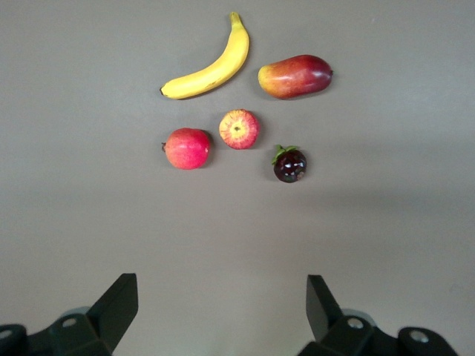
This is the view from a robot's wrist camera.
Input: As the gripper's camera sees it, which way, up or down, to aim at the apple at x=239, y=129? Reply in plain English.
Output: Up.
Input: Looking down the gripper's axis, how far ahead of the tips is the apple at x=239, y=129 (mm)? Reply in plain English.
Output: 332 mm more.
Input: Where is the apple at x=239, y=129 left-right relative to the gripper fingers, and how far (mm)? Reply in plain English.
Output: 9 mm to the right to line up with the apple at x=239, y=129.
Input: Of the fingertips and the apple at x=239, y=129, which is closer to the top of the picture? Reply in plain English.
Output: The apple at x=239, y=129 is nearer the top of the picture than the fingertips.
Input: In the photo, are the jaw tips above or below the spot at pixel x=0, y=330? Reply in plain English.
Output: In the photo, the jaw tips are above the spot at pixel x=0, y=330.
